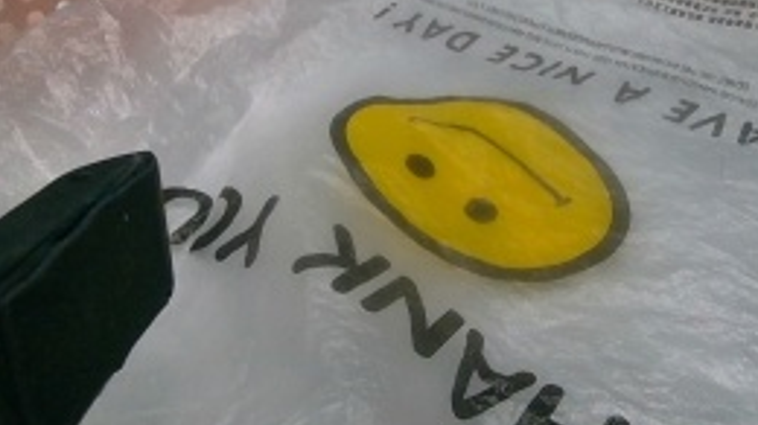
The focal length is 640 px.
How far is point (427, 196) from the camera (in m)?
0.232
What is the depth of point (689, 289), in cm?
20.0
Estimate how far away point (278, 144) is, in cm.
27.3
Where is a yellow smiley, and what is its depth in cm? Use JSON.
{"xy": [470, 167], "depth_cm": 24.5}
